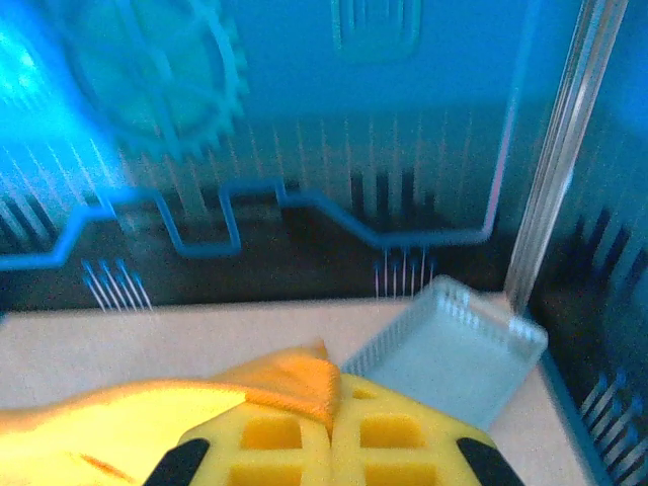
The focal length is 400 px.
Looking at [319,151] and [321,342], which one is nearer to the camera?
[319,151]

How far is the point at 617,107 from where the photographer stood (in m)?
0.494

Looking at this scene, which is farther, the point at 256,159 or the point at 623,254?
the point at 256,159

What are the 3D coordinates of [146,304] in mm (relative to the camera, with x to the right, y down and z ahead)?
(-395, 126, 869)

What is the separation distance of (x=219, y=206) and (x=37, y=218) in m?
0.348

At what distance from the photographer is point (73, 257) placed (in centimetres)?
79.2

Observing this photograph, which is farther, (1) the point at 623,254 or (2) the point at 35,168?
(2) the point at 35,168

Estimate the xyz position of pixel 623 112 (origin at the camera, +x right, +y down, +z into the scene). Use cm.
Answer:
(36.7, -16.6, 48.4)

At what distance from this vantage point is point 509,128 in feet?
1.968

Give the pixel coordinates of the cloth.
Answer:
(294, 385)

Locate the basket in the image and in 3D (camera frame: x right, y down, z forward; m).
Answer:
(456, 354), at (0.233, 0.192, 0.705)

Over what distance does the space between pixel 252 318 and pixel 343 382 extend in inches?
30.19

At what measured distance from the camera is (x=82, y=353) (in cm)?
79.3

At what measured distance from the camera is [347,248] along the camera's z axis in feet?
2.500

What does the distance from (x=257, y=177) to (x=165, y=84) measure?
0.194 m

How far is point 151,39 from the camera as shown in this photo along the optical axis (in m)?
0.540

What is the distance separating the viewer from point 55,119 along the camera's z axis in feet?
2.013

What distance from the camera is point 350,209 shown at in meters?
0.705

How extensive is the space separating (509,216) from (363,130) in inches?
12.18
